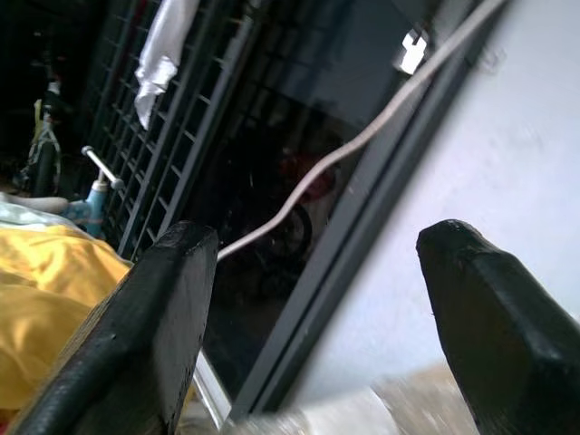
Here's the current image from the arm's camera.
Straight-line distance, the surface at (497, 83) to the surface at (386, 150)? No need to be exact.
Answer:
Around 20cm
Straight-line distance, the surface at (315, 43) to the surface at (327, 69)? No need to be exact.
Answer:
Around 8cm
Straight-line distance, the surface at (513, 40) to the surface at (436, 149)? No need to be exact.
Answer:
Around 20cm
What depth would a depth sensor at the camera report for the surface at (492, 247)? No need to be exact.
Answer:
Around 8cm
